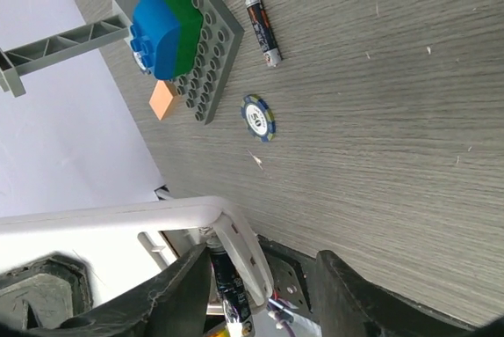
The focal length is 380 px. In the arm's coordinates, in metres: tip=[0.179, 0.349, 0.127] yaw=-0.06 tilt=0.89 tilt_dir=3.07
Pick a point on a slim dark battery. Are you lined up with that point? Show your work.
Slim dark battery: pixel (258, 28)
Spot straight below the gripper: (262, 255)
Gap right in the image ≈ -0.126 m
Gap up in the image ≈ 0.016 m
Image right, in the arm's axes = (cos(yaw), sin(yaw)) = (cos(-0.06), sin(-0.06)) = (0.998, -0.060)
Image up, in the arm's axes = (-sin(yaw), cos(yaw)) = (0.060, 0.998)
Move = gap right × image right + gap up × image up = -0.126 × (0.998, -0.060) + 0.016 × (0.060, 0.998) = (-0.125, 0.024) m
Target = tip + move = (0.179, 0.349) + (-0.125, 0.024) = (0.054, 0.373) m
Distance to move = √((-0.125)² + 0.024²) = 0.127 m
Lined up (within 0.02 m)? 0.127 ≥ 0.02, so no
